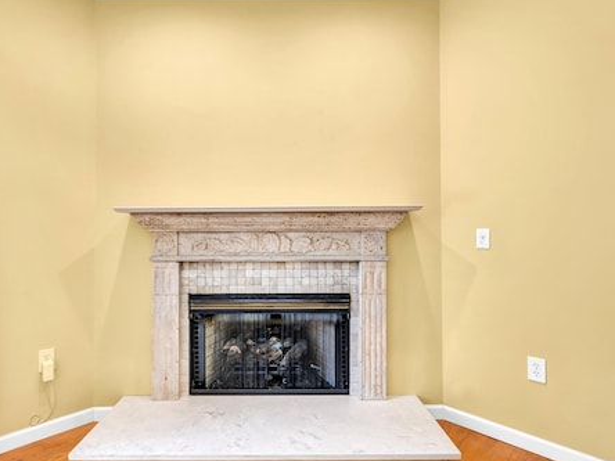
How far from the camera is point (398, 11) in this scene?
2492 mm

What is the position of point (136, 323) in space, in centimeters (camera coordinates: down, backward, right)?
(57, -244, -107)

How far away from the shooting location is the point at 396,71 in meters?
2.51

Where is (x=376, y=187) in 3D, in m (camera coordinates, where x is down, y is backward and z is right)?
(-0.27, -2.50, 0.41)

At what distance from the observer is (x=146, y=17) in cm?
241

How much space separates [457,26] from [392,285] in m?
1.60

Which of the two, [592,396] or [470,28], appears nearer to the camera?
[592,396]

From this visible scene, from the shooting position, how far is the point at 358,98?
2500 mm

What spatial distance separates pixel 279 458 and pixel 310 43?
2305 mm

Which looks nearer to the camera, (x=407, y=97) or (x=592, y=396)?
(x=592, y=396)

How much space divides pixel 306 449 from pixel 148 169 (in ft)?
5.86

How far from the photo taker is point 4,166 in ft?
6.73

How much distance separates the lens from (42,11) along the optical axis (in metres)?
2.18

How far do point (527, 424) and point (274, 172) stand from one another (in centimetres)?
196

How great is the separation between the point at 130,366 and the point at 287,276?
1118mm

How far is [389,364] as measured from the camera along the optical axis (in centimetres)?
254

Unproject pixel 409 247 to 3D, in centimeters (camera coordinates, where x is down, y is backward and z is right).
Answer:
(10, -254, 62)

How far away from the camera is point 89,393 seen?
240cm

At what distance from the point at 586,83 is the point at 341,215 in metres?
1.35

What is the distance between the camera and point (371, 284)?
8.05ft
